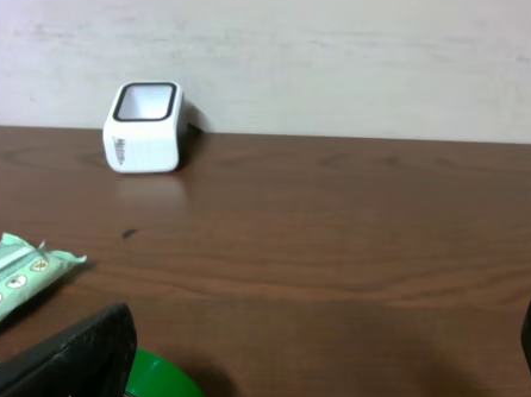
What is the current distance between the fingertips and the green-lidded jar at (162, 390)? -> 13.8 cm
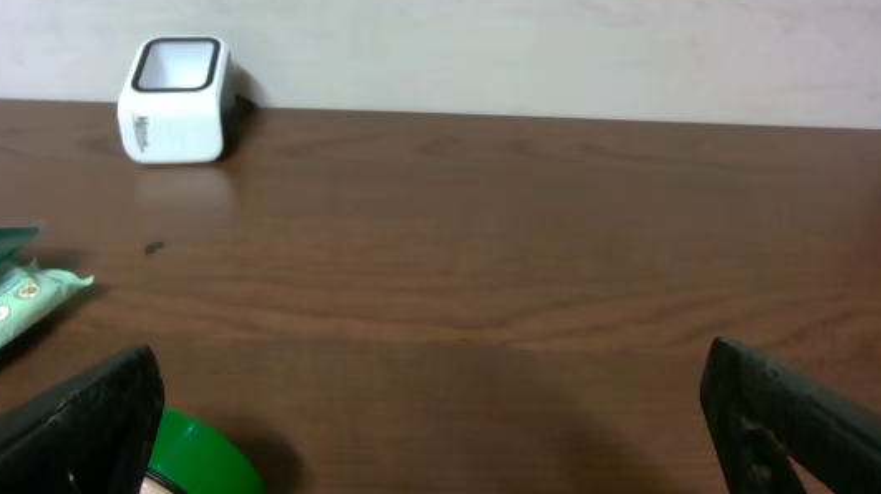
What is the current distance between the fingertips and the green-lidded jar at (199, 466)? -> 13.8 cm
